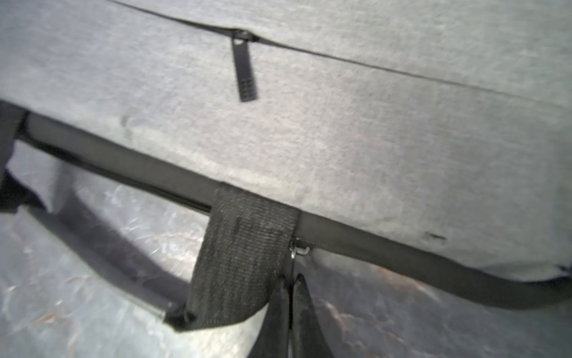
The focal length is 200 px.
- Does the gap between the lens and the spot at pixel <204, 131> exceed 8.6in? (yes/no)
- No
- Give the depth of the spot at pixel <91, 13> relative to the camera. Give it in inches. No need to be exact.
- I'd estimate 4in.
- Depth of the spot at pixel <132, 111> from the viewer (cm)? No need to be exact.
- 10cm or so.
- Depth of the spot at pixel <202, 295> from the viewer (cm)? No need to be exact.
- Depth: 9cm.
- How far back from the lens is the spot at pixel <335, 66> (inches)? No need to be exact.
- I'd estimate 4in.
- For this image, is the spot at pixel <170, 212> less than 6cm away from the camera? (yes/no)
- No
